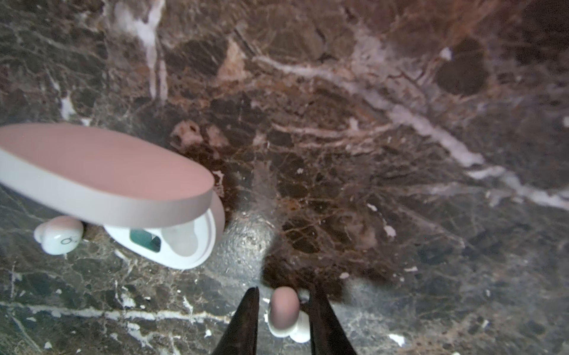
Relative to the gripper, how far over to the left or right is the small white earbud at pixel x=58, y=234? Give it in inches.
That's 5 in to the left.
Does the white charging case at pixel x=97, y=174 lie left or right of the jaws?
My answer: left.
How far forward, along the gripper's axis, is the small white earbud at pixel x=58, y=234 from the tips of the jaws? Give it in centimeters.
It's 2 cm.
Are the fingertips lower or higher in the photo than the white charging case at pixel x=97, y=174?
The fingertips are lower in the photo.
